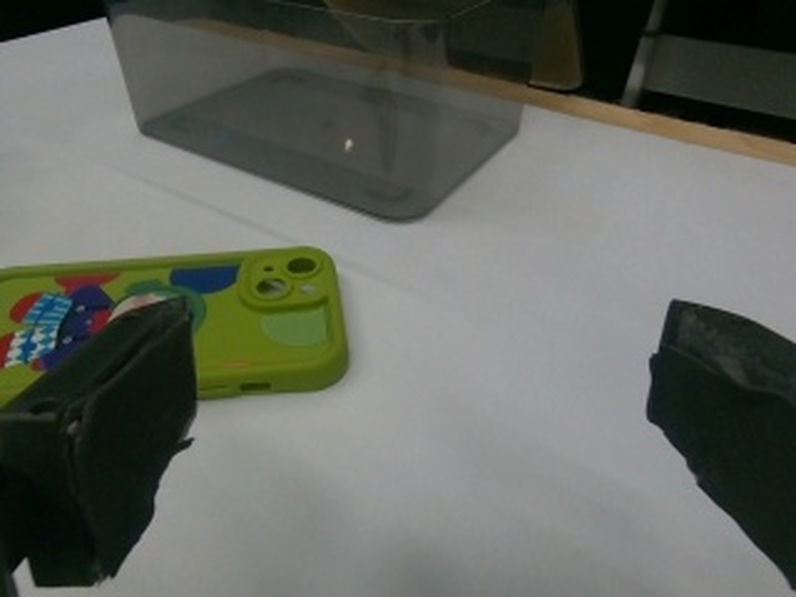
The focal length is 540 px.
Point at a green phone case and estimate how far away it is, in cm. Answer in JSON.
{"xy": [259, 294], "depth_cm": 22.0}
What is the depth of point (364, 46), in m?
0.236
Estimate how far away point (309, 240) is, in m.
0.273
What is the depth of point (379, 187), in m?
0.274
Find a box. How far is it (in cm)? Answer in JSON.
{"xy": [319, 93], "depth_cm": 26.3}
